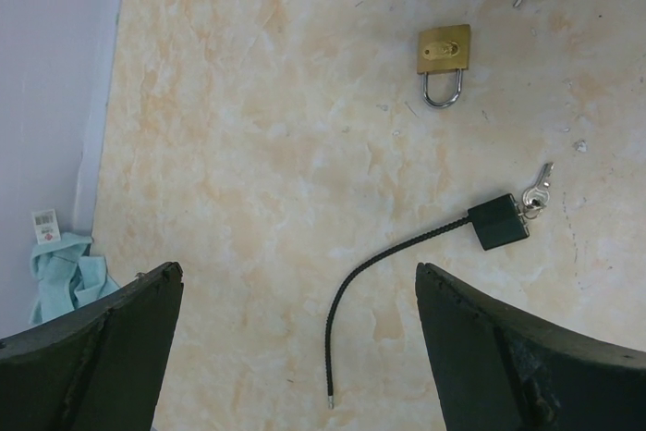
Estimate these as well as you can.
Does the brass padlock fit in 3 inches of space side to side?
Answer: yep
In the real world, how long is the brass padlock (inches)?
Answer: 2.3
